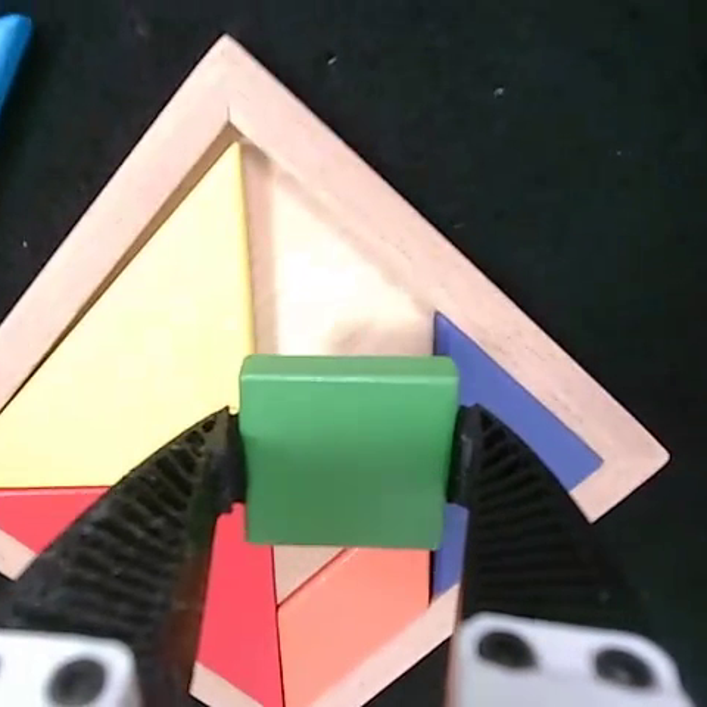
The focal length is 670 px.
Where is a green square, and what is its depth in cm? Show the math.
Pixel: (345, 435)
Endpoints: (244, 446), (450, 453)
Size in the image = √((450 − 244)² + (453 − 446)²) = 206 px
Physical size ≈ 3.8 cm
Depth = focal length × physical size ÷ size in the image = 670 × 3.8 ÷ 206 = 12.4 cm
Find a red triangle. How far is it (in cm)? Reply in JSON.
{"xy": [34, 516], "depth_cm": 16.2}
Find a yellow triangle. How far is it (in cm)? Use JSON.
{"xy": [152, 357], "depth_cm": 14.8}
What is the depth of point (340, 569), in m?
0.17
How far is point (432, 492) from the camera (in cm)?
12.7
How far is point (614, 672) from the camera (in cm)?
7.4
